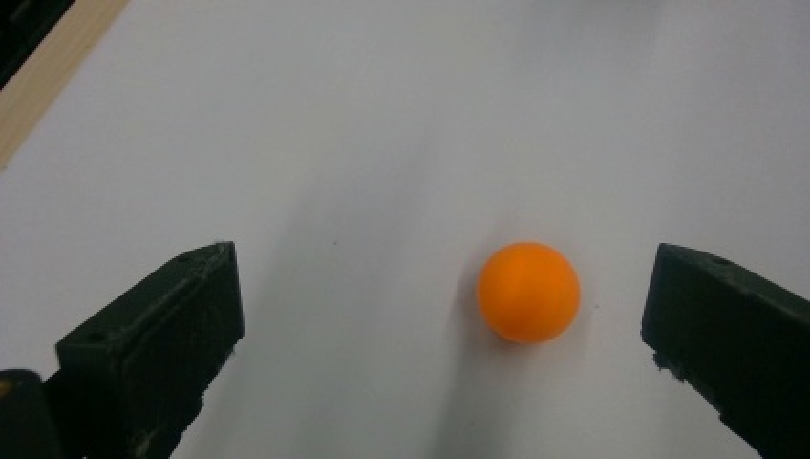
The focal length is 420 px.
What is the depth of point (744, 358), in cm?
6.9
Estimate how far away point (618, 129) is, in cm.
21.5
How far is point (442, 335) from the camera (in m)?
0.188
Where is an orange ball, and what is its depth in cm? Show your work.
Position in the image: (528, 280)
Opposite edges: (528, 243), (528, 343)
Apparent span = 343 - 243 = 100 px
True span ≈ 3.8 cm
Depth = focal length × true span / apparent span = 420 × 3.8 / 100 = 16.0 cm
